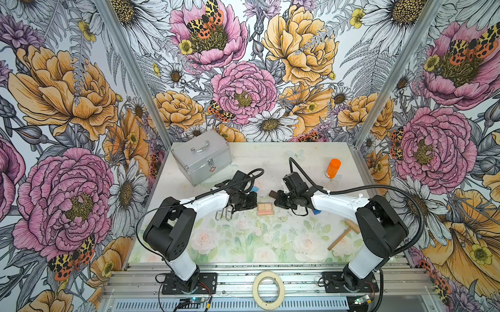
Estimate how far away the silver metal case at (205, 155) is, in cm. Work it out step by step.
Edge pixels: (194, 137), (216, 173)
Actual size ~ 21.5 cm
Apparent size = sqrt((216 - 194)**2 + (173 - 137)**2) = 42 px
Focal length ~ 200 px
Distance from the camera = focal length * actual size / apparent size = 200 * 21.5 / 42 = 102.4 cm
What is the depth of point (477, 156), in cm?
61.0
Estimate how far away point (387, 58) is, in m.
0.891
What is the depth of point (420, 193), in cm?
81.7
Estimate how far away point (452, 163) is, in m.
0.685
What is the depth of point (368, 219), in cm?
47.3
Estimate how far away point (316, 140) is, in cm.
127.0
